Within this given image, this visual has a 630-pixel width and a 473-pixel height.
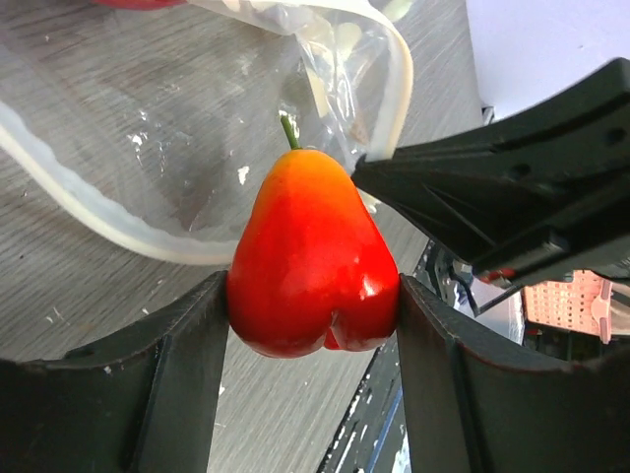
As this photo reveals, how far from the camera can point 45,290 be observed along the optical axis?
0.421 feet

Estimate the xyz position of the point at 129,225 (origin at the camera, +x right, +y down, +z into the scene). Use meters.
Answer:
(-0.073, -0.005, 0.152)

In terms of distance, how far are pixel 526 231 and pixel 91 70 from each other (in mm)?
190

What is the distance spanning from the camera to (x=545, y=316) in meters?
0.906

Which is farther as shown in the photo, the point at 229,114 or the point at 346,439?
the point at 346,439

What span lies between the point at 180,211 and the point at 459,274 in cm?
39.4

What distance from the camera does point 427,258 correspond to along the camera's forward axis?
1.364 feet

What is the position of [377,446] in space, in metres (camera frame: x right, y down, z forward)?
(0.052, 0.175, 0.322)

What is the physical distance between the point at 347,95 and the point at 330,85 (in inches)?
0.68

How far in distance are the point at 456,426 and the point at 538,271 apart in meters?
0.128

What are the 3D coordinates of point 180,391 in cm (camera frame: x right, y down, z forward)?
(-3.3, 3.7, 9.3)

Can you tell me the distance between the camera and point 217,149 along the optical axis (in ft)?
0.612

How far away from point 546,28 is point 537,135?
533mm

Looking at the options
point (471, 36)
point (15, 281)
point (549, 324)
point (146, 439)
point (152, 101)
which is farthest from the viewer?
point (549, 324)

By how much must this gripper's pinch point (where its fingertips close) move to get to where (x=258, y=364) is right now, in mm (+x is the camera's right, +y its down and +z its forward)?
(-29, 52, 62)

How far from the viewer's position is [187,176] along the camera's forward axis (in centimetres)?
17.3

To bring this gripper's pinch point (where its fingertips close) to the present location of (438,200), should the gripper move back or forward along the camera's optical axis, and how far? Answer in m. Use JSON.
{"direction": "forward", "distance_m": 0.042}

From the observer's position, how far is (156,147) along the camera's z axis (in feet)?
0.527

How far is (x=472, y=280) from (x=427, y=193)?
0.368 meters

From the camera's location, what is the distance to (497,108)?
0.670 metres

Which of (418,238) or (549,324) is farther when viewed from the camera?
(549,324)

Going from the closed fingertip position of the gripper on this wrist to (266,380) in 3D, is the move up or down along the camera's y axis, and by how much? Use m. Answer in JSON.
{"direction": "down", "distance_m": 0.063}

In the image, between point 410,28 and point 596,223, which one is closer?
point 596,223

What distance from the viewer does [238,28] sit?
197mm

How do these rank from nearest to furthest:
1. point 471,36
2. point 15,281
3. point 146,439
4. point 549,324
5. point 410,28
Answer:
point 146,439 < point 15,281 < point 410,28 < point 471,36 < point 549,324

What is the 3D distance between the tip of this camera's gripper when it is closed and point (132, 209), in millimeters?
76

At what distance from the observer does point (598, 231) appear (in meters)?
0.161
